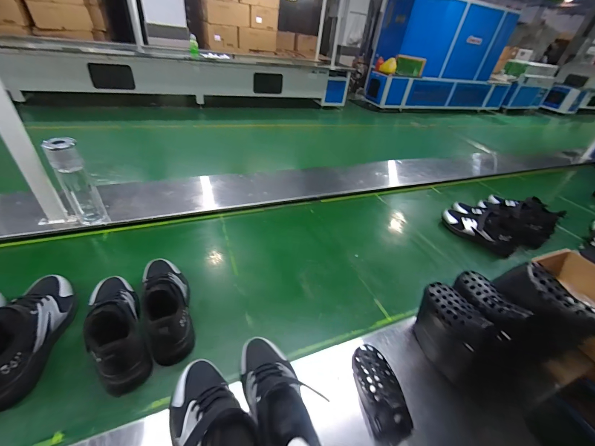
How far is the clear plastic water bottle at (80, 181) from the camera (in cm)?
72.9
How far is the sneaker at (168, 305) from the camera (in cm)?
57.9
